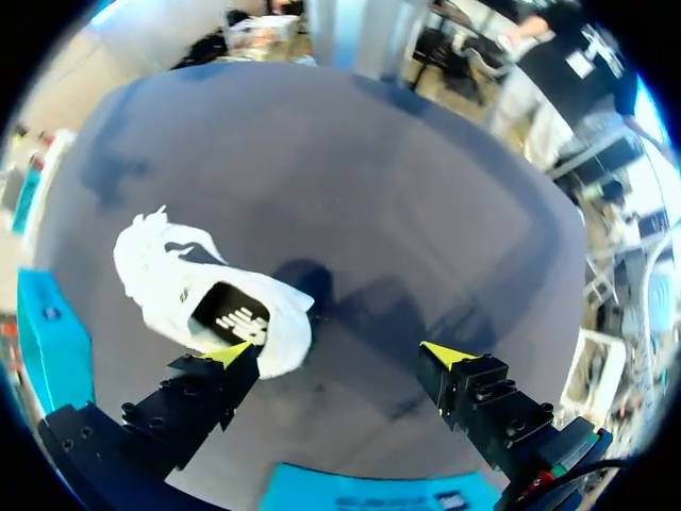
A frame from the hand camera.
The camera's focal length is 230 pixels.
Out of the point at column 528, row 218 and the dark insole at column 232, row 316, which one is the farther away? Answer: point at column 528, row 218
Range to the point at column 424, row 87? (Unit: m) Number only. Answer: 1.30
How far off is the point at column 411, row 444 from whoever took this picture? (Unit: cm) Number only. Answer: 23
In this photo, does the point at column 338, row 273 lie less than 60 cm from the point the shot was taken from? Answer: Yes.
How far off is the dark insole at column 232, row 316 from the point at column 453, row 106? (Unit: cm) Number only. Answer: 199
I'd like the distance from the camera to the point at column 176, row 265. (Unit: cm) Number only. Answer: 15
